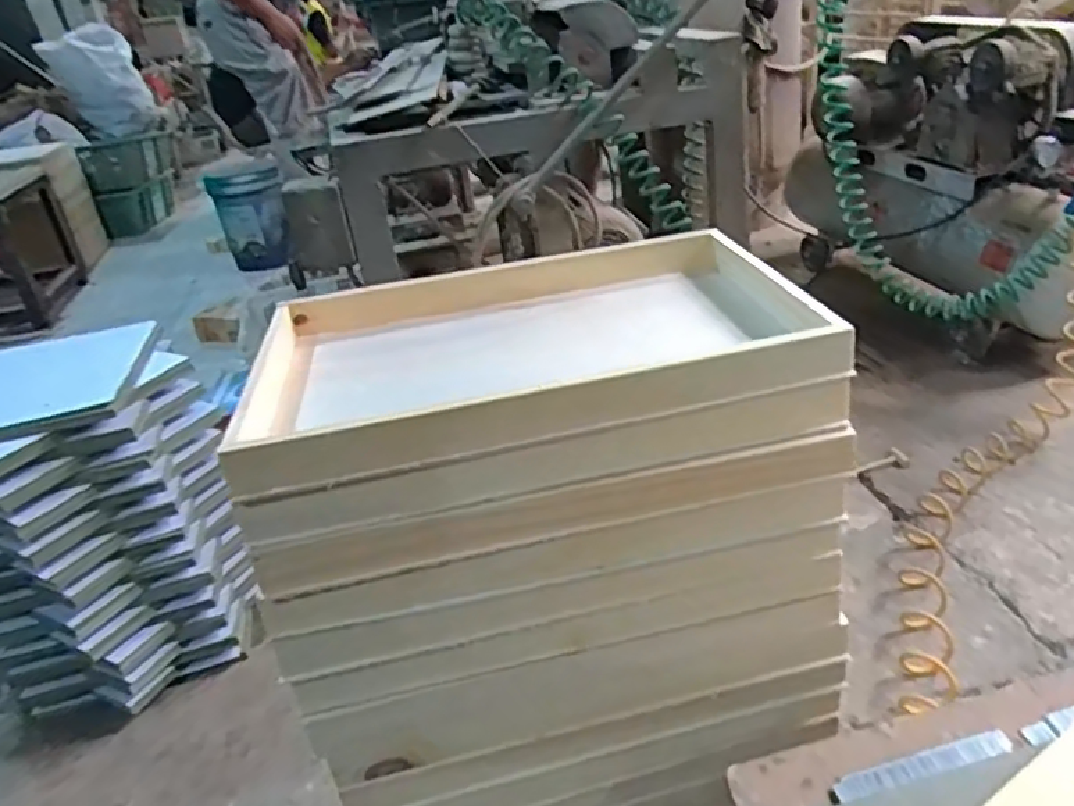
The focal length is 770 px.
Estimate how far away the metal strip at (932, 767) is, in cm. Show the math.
Endpoints: (829, 794), (1009, 738)
Physical span ≈ 12.3 cm
Apparent span = √((1009 - 829)² + (794 - 738)²) = 189 px
Distance = focal length · physical span / apparent span = 770 · 12.3 / 189 = 50.1 cm
